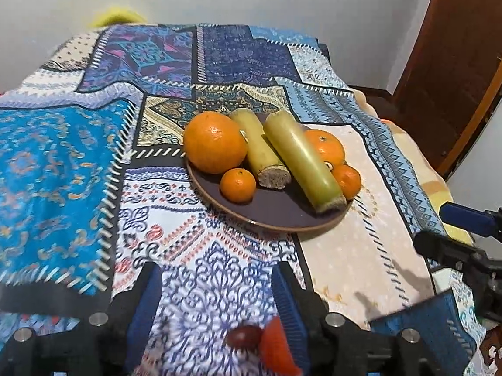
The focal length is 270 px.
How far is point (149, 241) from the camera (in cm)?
22.6
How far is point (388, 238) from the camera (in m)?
0.267
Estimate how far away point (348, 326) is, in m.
0.069
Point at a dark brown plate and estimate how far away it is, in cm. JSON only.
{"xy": [278, 215], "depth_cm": 25.7}
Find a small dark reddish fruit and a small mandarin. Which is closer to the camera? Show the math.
Small dark reddish fruit: at (244, 338), depth ≈ 17.6 cm
Small mandarin: at (238, 186), depth ≈ 25.0 cm
Comparison: 17.6 < 25.0
Closer: small dark reddish fruit
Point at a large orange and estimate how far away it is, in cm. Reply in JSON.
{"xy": [214, 143], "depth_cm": 24.8}
